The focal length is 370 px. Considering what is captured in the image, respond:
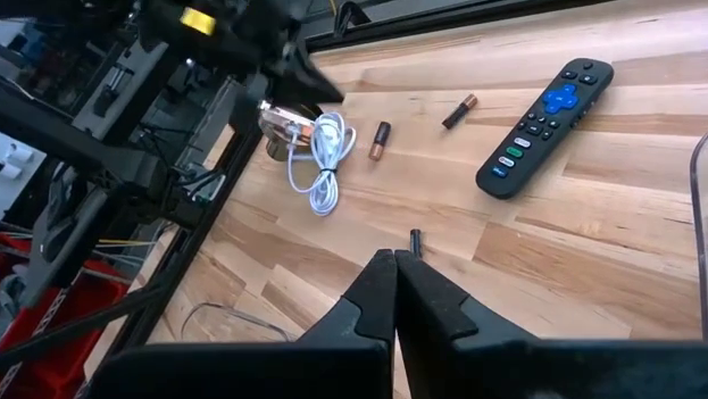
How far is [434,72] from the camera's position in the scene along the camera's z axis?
0.452 m

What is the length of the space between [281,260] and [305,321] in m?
0.100

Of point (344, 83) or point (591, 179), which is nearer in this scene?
point (591, 179)

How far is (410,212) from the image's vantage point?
38.0 cm

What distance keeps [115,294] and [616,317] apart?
241.7 cm

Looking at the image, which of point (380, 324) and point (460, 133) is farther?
point (460, 133)

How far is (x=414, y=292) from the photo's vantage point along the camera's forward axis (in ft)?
0.260

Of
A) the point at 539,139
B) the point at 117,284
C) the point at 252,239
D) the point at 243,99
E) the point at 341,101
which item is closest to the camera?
the point at 539,139

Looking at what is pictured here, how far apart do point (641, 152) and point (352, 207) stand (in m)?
0.277

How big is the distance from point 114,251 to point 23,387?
0.811 meters

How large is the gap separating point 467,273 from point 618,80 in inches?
8.07

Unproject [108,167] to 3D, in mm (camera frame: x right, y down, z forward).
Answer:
(-341, -44, 517)

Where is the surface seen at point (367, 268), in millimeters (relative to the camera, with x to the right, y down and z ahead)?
(3, 17, 91)

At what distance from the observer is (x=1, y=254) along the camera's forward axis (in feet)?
5.668

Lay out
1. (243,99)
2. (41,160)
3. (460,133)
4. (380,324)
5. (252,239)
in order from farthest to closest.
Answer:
(41,160) → (252,239) → (460,133) → (243,99) → (380,324)

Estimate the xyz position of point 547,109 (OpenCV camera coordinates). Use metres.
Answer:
(0.164, -0.076, 0.308)

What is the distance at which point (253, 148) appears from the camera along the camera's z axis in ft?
2.193

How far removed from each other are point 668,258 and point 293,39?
1.193 feet

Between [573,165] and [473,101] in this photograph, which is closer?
[573,165]

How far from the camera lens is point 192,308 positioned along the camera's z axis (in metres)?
0.563

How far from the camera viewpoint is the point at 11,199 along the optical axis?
2.176 metres

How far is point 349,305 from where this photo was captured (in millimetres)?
70

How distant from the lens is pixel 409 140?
0.427 m
